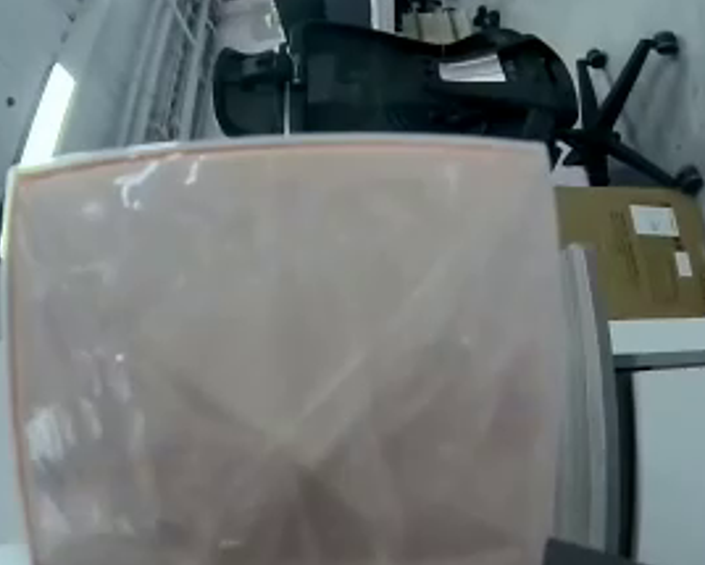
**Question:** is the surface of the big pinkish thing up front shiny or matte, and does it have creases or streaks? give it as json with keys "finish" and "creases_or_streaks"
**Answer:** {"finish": "shiny", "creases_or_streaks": true}

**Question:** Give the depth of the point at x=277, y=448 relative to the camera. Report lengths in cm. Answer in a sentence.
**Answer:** It's roughly 6.0 cm from the lens.

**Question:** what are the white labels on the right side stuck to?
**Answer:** they're on the brown cardboard box.

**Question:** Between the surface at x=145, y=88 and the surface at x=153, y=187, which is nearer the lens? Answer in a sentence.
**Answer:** The surface at x=153, y=187 is in front.

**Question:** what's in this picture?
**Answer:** a pale pinkish, shiny plastic-looking panel fills most of the view, with a black office chair, a cardboard box and a fluorescent-style light behind it.

